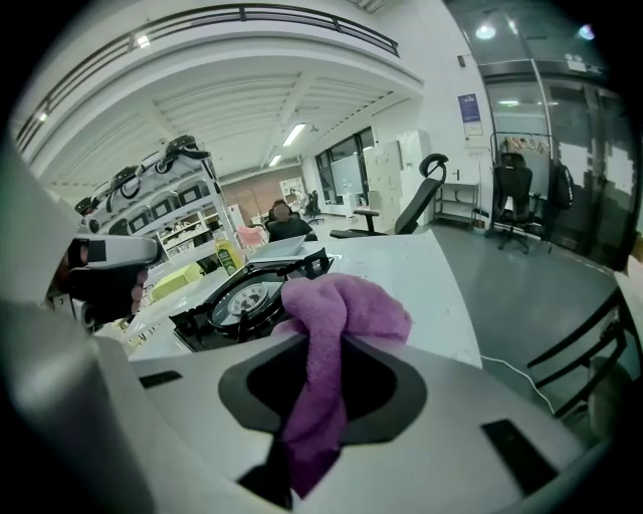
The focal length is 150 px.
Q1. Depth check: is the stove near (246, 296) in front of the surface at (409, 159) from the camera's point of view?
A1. Yes

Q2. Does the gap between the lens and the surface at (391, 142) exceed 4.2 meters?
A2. No

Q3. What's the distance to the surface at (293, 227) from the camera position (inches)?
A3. It's roughly 75.5 inches from the lens.

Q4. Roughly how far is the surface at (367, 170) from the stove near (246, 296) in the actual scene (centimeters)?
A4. It's about 359.5 centimeters.

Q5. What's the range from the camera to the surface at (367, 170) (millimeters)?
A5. Roughly 3013 millimeters.

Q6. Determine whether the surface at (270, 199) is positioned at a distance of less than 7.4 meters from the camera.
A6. Yes

